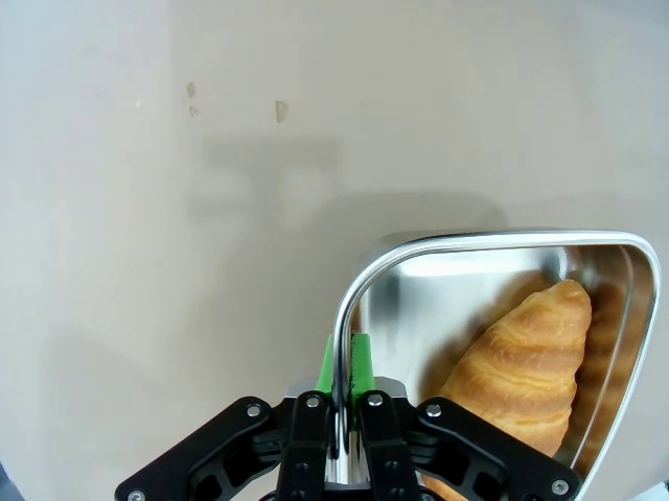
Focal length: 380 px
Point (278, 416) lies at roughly 105 millimetres from the camera.
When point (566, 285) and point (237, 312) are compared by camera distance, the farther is point (237, 312).
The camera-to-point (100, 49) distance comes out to 196 millimetres.
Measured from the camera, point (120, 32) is 194 millimetres away.
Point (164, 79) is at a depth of 202 millimetres.
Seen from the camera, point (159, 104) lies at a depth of 204 millimetres.
